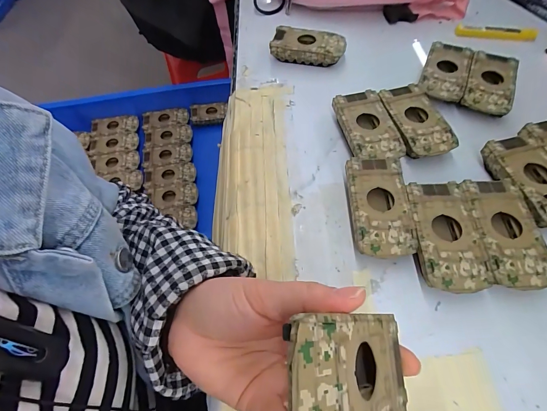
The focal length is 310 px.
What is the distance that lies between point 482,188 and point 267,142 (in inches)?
8.46

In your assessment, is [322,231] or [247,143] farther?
[247,143]

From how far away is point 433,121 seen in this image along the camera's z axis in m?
0.319

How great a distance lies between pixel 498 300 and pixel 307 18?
462 mm

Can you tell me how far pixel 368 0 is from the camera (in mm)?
439

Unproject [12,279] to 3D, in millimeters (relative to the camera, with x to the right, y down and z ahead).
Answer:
(-133, 37, 158)

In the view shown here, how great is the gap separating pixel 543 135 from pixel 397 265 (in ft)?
0.677

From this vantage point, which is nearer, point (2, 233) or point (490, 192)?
point (2, 233)

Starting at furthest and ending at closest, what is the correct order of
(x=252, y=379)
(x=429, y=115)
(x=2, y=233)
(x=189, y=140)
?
1. (x=189, y=140)
2. (x=429, y=115)
3. (x=252, y=379)
4. (x=2, y=233)

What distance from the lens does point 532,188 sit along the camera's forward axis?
0.274 m

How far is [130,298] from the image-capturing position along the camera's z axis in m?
0.212

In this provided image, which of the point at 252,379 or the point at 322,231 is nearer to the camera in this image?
the point at 252,379

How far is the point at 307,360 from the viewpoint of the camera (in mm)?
119

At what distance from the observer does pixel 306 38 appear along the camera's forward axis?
414 millimetres

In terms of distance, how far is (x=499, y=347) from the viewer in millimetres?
233

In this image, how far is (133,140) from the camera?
65.1cm

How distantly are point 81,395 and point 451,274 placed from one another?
259 millimetres

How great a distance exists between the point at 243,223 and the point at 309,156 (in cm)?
10.9

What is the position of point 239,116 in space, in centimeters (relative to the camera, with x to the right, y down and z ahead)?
(-4.1, -10.8, 37.1)

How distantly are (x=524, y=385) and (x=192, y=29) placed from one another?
0.903 meters

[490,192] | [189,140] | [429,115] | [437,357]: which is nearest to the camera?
[437,357]

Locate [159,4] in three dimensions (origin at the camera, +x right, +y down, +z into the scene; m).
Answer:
(-0.287, -0.506, 0.765)

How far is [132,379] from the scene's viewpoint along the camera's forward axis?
21.2 cm
